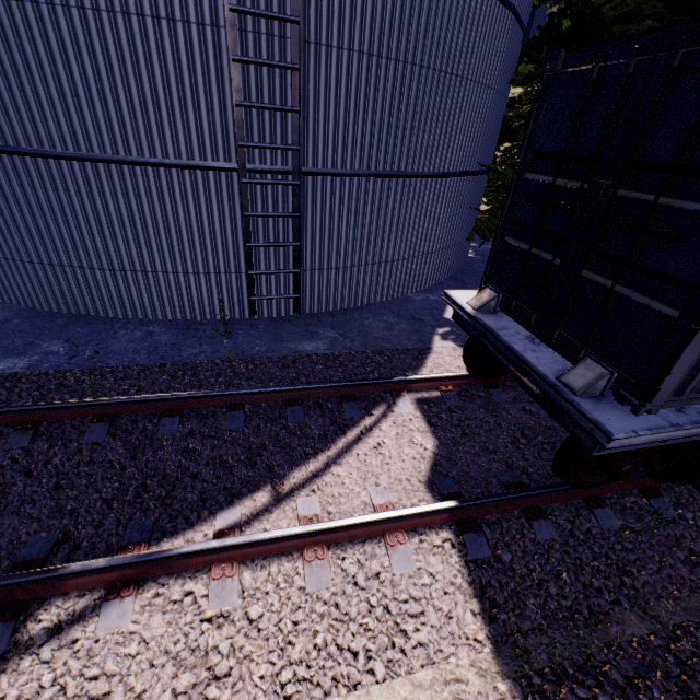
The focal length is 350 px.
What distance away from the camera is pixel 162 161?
552 centimetres

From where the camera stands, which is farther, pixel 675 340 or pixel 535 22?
pixel 535 22

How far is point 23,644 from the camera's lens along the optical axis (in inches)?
98.5

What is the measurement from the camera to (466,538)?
3.39m

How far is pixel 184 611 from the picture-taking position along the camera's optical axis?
2.75m

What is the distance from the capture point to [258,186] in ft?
19.8

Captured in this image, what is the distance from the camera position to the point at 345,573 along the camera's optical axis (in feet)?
10.1

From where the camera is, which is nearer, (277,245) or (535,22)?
(277,245)

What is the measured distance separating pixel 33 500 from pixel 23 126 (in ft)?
17.9

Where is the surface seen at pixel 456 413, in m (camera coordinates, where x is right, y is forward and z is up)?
(1.52, 5.00, -0.91)

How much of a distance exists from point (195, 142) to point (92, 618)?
6033mm

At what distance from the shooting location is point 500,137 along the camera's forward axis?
1797cm

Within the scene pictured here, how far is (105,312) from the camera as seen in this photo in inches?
269

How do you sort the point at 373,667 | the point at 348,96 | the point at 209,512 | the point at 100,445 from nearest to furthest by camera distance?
the point at 373,667 < the point at 209,512 < the point at 100,445 < the point at 348,96

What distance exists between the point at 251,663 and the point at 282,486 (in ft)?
4.79

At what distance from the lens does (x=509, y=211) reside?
169 inches

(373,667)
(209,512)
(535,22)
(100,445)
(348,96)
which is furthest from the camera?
(535,22)

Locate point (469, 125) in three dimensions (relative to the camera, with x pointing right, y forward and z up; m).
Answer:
(2.70, 7.89, 5.07)

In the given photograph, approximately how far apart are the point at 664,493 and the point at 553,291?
276cm

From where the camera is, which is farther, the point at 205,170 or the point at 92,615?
the point at 205,170

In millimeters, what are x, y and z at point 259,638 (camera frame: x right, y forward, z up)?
(-690, 2678, -2205)

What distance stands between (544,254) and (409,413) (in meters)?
2.58

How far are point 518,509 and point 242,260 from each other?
589 cm
